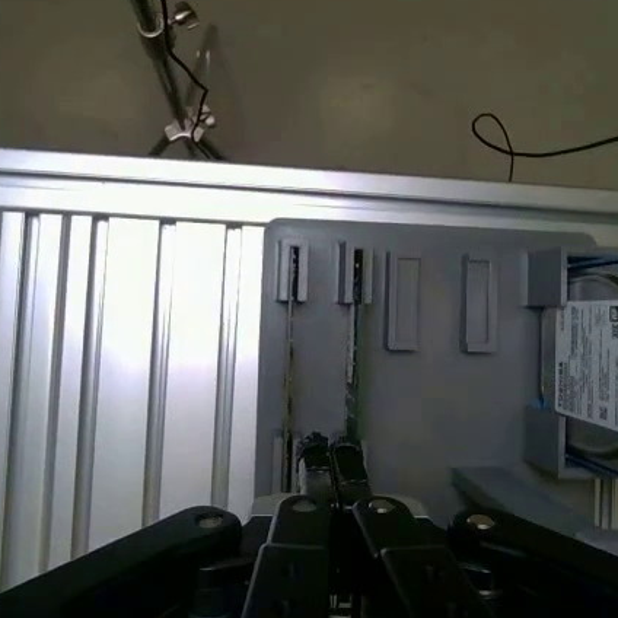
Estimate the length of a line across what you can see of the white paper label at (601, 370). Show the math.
True size ≈ 6.1 cm
Opposite edges: (600, 425), (603, 301)
Size in the image = √((603 - 600)² + (425 - 301)²) = 124 px
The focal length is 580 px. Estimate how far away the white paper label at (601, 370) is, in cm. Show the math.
Depth = focal length × true size / size in the image = 580 × 6.1 / 124 = 28.5 cm
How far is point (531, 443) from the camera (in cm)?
33.3
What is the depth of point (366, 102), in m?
1.22
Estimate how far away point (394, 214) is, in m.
0.35
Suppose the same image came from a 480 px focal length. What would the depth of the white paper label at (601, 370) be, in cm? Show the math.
Depth = focal length × true size / size in the image = 480 × 6.1 / 124 = 23.6 cm
